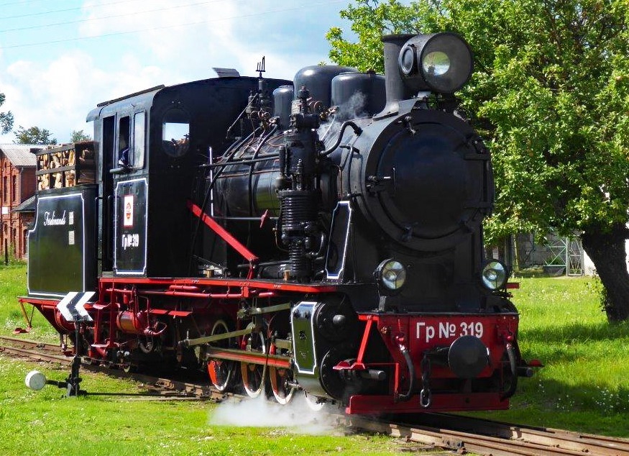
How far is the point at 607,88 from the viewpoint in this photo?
13727mm

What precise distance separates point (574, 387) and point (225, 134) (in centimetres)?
539

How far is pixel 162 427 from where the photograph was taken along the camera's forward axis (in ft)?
28.2

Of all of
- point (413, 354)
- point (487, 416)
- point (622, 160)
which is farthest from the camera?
point (622, 160)

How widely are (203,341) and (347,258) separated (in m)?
2.79

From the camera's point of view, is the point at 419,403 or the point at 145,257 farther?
the point at 145,257

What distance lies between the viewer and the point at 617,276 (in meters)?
15.2

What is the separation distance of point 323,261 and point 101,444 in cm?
281

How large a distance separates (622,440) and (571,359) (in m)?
4.82

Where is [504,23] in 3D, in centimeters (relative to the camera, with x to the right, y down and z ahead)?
(320, -343, 1484)

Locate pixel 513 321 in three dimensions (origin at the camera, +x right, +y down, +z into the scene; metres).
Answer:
(1.98, 0.93, 8.80)

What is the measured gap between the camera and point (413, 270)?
887 cm

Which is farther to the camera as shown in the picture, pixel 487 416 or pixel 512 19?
pixel 512 19

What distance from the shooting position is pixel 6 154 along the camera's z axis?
5394cm

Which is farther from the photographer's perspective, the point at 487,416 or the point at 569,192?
the point at 569,192

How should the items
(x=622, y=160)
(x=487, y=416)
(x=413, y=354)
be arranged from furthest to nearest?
1. (x=622, y=160)
2. (x=487, y=416)
3. (x=413, y=354)

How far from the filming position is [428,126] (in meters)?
8.80

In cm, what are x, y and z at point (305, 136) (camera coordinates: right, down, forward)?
(-9, -92, 891)

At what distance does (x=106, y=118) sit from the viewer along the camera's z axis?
1251 centimetres

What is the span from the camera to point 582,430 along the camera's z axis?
9047 millimetres

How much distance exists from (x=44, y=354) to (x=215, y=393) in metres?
5.34

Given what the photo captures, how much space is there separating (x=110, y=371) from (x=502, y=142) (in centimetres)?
699

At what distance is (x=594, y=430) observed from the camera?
909 centimetres
